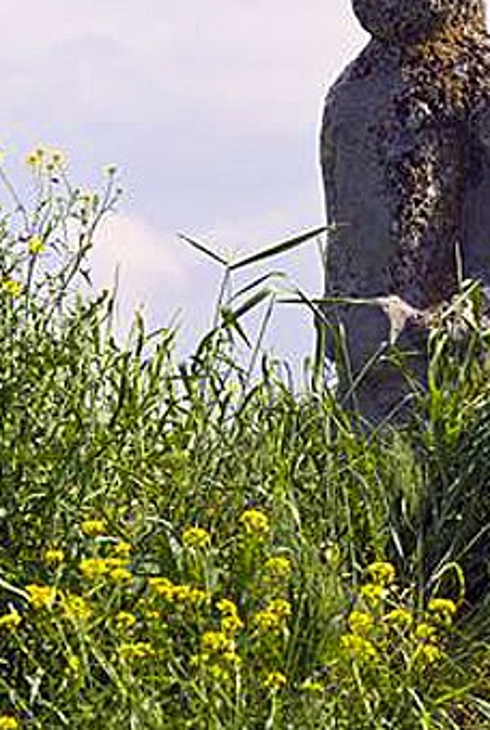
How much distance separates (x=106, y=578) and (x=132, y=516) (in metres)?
1.00

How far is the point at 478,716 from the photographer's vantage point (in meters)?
9.58

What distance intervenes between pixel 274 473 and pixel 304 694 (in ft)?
6.74

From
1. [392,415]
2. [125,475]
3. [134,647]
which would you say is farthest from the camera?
[392,415]

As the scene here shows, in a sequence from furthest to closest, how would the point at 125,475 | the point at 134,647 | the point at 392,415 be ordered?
the point at 392,415 → the point at 125,475 → the point at 134,647

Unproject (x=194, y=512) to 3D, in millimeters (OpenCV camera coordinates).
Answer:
(-119, 347, 9538)

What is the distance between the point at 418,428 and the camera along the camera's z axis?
1117 centimetres

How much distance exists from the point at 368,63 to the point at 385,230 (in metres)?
0.60

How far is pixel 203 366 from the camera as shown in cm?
1035

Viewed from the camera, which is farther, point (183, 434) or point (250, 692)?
point (183, 434)

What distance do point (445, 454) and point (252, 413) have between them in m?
0.63

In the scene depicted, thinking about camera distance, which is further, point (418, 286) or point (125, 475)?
point (418, 286)

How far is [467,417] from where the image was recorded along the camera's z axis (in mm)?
10789

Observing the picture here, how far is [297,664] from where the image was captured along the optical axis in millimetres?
8866

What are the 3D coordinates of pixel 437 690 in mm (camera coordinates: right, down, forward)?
(453, 767, 9529)

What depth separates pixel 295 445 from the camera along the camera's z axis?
10.4 metres

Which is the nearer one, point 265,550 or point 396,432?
point 265,550

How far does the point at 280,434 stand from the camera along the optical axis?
1026 centimetres

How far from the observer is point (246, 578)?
8848 mm

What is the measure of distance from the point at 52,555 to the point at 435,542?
2438 mm

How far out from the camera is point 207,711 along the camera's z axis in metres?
7.56

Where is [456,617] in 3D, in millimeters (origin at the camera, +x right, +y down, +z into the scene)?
(542, 647, 10363)

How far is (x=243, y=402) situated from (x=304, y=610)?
1.44 metres
